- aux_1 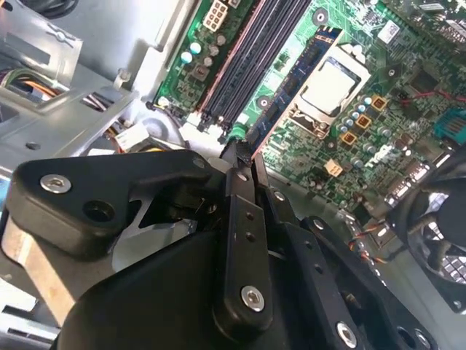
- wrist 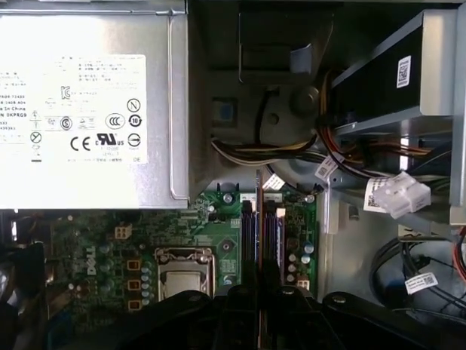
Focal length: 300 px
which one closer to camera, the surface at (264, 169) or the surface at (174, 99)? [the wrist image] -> the surface at (174, 99)
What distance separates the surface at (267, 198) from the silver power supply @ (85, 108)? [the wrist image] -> 7.0 in
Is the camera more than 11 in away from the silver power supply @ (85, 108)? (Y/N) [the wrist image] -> N
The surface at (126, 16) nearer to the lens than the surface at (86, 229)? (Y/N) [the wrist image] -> Y
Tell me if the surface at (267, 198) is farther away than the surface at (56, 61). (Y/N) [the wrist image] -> Y
